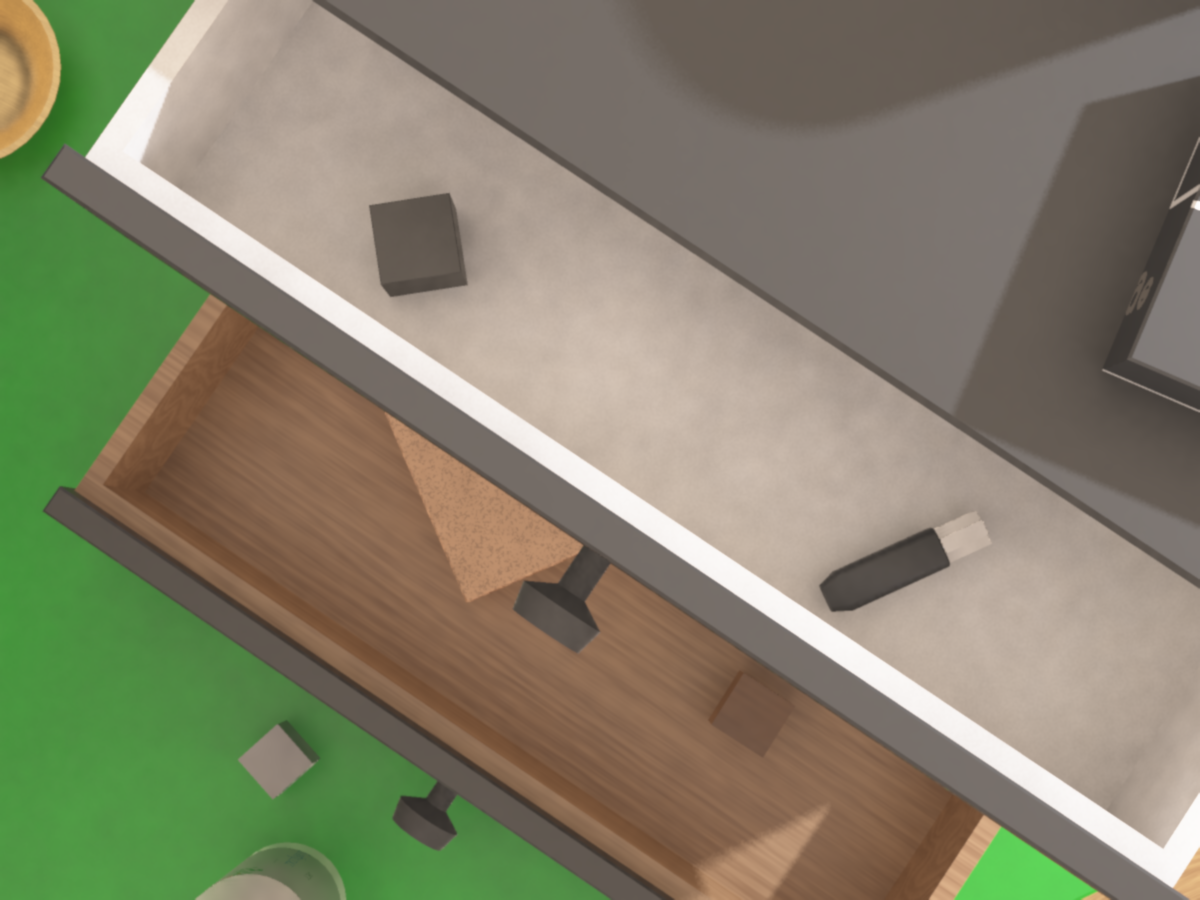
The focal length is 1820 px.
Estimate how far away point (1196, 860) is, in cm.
152.3
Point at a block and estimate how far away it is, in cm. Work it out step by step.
Position in the image: (279, 759)
Edge pixels: (255, 779), (302, 738)
Size in the image = sqrt((302 - 255)**2 + (779 - 738)**2) = 62 px
Actual size ~ 2.6 cm
Depth = focal length * actual size / size in the image = 1820 * 2.6 / 62 = 76.3 cm
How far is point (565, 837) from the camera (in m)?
0.697
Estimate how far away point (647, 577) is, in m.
0.507
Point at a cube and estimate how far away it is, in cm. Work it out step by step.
Position in the image: (751, 713)
Edge pixels: (723, 695), (779, 731)
Size in the image = sqrt((779 - 723)**2 + (731 - 695)**2) = 67 px
Actual size ~ 2.8 cm
Depth = focal length * actual size / size in the image = 1820 * 2.8 / 67 = 76.1 cm
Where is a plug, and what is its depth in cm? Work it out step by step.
Position in the image: (903, 563)
Edge pixels: (825, 598), (984, 526)
Size in the image = sqrt((984 - 825)**2 + (598 - 526)**2) = 175 px
Actual size ~ 5.6 cm
Depth = focal length * actual size / size in the image = 1820 * 5.6 / 175 = 58.2 cm
